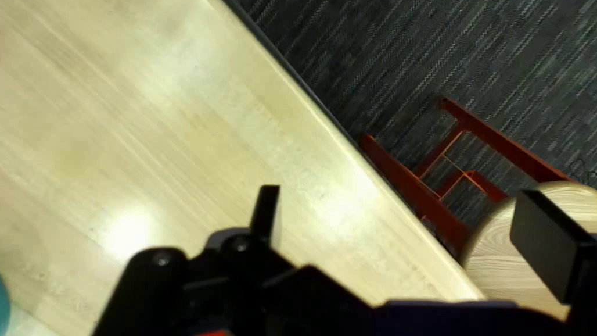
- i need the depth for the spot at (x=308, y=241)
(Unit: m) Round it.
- It's about 0.33 m away.
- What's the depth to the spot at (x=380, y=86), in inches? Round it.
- Around 53 in.
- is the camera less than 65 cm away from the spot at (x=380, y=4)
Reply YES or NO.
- NO
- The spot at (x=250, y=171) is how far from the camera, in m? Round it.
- About 0.31 m from the camera.
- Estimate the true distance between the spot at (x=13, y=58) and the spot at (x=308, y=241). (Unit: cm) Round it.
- approx 23 cm
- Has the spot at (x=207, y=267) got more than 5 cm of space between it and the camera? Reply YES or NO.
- YES
